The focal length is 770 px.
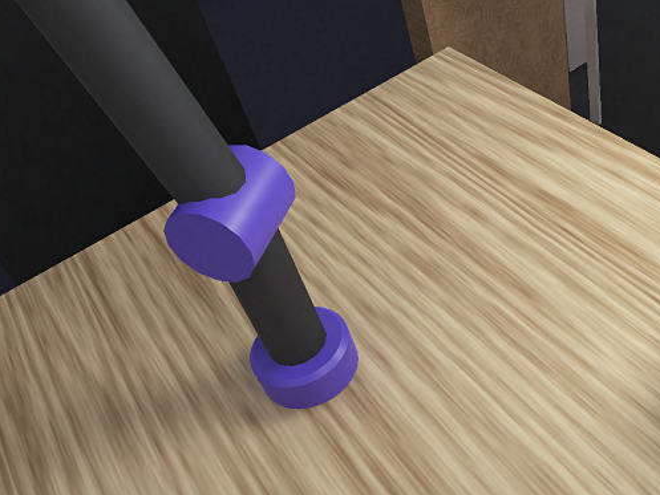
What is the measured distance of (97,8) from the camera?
39.6 centimetres

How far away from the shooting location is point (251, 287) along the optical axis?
50.1cm

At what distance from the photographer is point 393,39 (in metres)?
2.61

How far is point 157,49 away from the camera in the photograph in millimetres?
425

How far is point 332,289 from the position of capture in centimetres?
65.1

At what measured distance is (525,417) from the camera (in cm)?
50.7

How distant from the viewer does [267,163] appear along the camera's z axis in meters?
0.48
